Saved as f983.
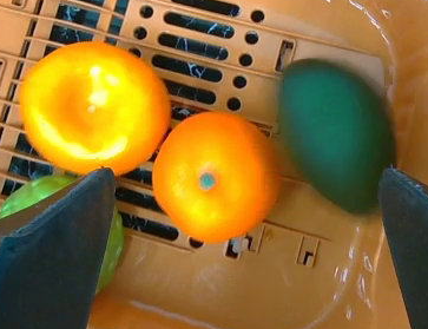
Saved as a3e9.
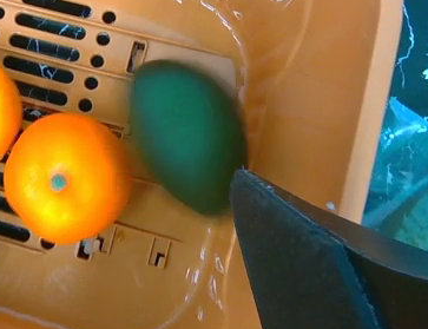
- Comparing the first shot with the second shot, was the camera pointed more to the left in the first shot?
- Yes
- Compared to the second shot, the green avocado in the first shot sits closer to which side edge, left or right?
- Right
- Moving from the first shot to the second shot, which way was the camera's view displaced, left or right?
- Right
